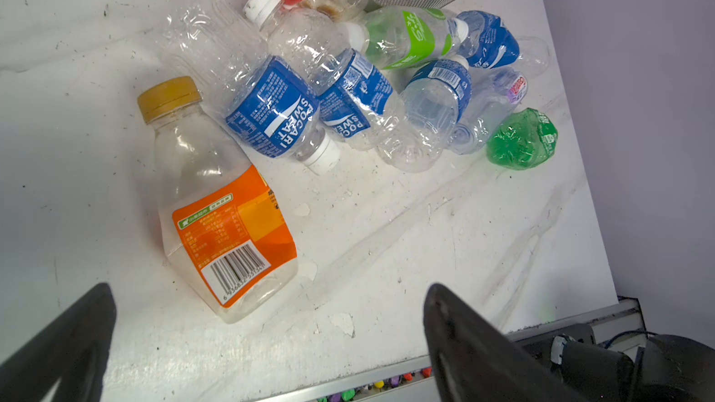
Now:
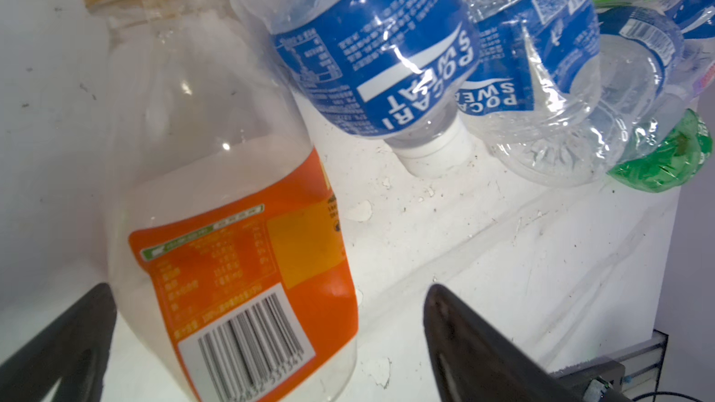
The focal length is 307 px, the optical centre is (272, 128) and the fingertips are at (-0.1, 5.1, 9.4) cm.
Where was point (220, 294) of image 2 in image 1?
[219, 246]
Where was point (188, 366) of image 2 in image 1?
[207, 279]
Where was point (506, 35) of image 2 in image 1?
[339, 94]
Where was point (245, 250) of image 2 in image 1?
[228, 225]
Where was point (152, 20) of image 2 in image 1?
[172, 122]
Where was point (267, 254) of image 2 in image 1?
[240, 225]
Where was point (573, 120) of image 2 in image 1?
[394, 126]
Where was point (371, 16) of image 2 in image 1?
[259, 101]
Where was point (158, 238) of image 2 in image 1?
[184, 214]
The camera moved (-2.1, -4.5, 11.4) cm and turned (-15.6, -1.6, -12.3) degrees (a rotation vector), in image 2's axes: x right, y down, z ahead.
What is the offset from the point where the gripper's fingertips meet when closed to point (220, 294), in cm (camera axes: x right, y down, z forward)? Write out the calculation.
Match in image 1: (219, 246)
Lens distortion: small
Without the rotation = (219, 246) rotated by (15.6, 1.6, 12.3) degrees = (217, 145)
Parallax in y = 145 - 294 = -149 px
Pixels from centre = 145 - 128 = 17 px
Depth = (focal length · move down - pixels from centre · move ahead) / parallax = (307 · (-4.5) - 17 · 11.4) / (-149) = (-1381.5 - 193.8) / (-149) = -1575.3 / (-149) = 10.6 cm
Right of the camera ≈ -1.8 cm
Down from the camera ≈ 5.4 cm
From the fingertips = (right, down, depth) - fingertips = (-1.8, 5.4, 10.6) - (-0.1, 5.1, 9.4) = (-1.7, 0.3, 1.2) cm
Between the fingers? maybe
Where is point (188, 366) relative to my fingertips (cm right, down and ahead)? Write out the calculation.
Match in image 1: (207, 279)
Lens distortion: small
Without the rotation = (207, 279) rotated by (15.6, 1.6, 12.3) degrees = (201, 171)
Parallax in y = 171 - 366 = -195 px
Pixels from centre = 171 - 128 = 43 px
Depth = (focal length · move down - pixels from centre · move ahead) / parallax = (307 · (-4.5) - 43 · 11.4) / (-195) = (-1381.5 - 490.2) / (-195) = -1871.7 / (-195) = 9.6 cm
Right of the camera ≈ -2.6 cm
Down from the camera ≈ 7.0 cm
From the fingertips = (right, down, depth) - fingertips = (-2.6, 7.0, 9.6) - (-0.1, 5.1, 9.4) = (-2.5, 1.9, 0.2) cm
Between the fingers? maybe
